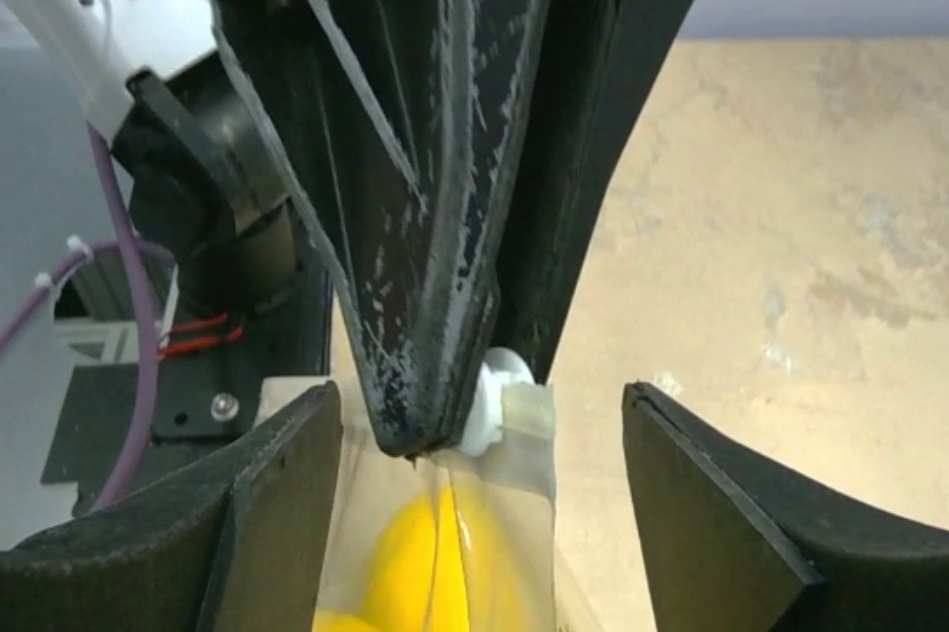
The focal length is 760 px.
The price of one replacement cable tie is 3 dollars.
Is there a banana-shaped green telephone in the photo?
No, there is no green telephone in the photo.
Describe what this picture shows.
Scuffed black gripper fingers are at the top of a clear bag with yellow contents, above a pale, worn surface, with a purple cable and black equipment on the left.
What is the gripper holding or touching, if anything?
The black fingers appear to be gripping the top of a clear plastic bag with something yellow inside.
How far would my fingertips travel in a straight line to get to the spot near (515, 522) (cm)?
4.8 centimeters
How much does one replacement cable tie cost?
One replacement cable tie costs 3 dollars.
